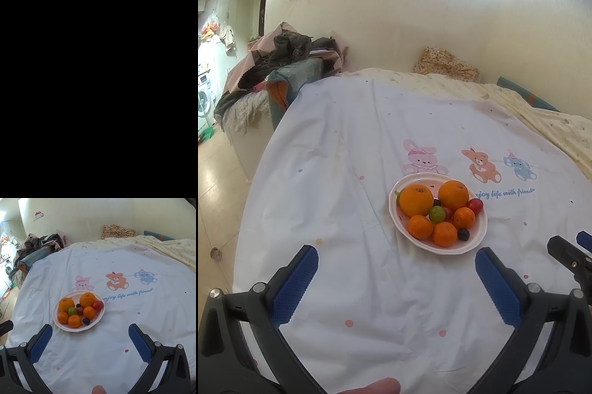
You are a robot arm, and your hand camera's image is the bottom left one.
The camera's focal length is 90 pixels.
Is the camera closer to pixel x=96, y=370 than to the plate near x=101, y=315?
yes
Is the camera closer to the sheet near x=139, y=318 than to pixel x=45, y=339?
no
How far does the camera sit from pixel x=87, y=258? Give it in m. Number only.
0.662
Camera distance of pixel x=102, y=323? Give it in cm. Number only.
29.0
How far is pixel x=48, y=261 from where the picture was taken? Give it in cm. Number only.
61.6
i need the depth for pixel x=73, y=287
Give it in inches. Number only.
17.7
